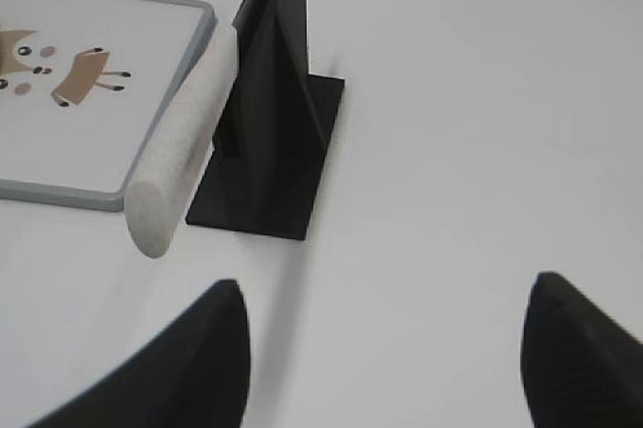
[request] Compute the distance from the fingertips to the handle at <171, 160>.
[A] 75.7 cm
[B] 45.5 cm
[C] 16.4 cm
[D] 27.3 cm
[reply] C
